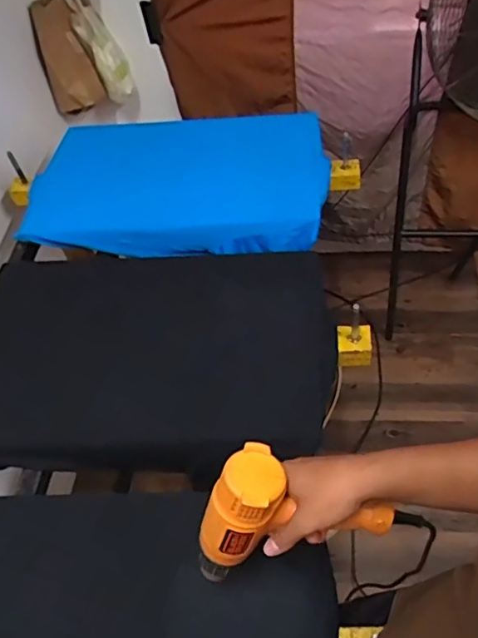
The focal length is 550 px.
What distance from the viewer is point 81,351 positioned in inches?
41.25

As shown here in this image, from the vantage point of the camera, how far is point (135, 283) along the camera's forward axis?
42.14 inches

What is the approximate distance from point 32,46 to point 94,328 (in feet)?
3.10

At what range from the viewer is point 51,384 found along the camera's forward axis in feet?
3.37

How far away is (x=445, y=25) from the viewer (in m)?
1.48

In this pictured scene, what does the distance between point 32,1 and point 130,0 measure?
0.903 feet

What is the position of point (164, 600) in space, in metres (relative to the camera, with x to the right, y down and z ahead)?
(-0.094, 0.356, 0.679)

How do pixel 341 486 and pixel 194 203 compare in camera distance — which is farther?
pixel 194 203

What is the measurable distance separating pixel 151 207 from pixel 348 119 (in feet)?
2.45

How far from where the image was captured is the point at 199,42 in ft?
5.60

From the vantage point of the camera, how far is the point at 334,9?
1.55 metres

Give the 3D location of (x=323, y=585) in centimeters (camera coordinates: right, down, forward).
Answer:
(10.7, 34.0, 66.4)

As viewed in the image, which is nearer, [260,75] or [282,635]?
[282,635]

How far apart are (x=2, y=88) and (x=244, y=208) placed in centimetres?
70.6

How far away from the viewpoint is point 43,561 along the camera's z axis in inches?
27.37

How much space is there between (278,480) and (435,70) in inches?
54.77

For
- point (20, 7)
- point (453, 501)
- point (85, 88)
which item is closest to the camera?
point (453, 501)

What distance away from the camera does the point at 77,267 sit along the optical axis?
1.12 m

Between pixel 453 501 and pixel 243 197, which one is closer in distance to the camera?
pixel 453 501

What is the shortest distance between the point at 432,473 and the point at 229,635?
357mm

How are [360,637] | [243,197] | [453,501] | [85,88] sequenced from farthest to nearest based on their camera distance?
[85,88], [243,197], [360,637], [453,501]

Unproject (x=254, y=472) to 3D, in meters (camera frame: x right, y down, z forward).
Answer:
(0.015, 0.146, 0.514)

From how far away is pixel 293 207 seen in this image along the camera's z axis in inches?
45.65
